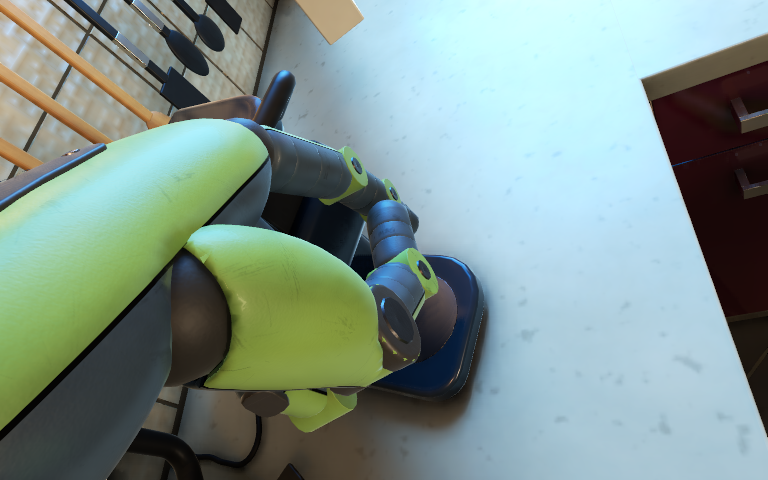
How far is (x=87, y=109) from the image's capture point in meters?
0.639

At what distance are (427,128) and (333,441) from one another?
38.6 cm

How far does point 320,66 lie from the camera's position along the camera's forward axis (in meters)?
0.880

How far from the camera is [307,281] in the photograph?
9.1 centimetres

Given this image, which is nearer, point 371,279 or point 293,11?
point 371,279

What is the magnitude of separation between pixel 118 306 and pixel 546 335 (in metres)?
0.431

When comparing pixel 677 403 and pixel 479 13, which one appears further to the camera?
pixel 479 13

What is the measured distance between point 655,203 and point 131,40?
694mm

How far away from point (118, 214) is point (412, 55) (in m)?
0.738

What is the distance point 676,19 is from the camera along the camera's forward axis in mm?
544

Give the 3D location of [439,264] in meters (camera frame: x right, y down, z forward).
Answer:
(0.055, 0.024, 0.514)

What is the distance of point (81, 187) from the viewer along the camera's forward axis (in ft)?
0.242

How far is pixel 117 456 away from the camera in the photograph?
0.209ft

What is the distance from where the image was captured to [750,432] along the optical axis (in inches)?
13.69

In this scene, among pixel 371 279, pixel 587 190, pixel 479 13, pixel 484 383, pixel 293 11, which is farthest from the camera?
pixel 293 11

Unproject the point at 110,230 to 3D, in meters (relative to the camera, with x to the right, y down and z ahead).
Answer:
(-0.036, -0.001, 0.069)

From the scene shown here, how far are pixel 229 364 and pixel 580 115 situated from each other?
0.541 metres

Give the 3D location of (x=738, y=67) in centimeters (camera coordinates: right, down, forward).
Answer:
(34.9, -17.0, 51.5)

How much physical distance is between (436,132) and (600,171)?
21.7 cm

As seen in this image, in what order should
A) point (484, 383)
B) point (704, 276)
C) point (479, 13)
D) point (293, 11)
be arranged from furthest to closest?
point (293, 11), point (479, 13), point (484, 383), point (704, 276)

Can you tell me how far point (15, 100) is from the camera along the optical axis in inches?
22.25

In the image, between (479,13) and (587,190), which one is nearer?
(587,190)

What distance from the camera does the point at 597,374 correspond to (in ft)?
1.362
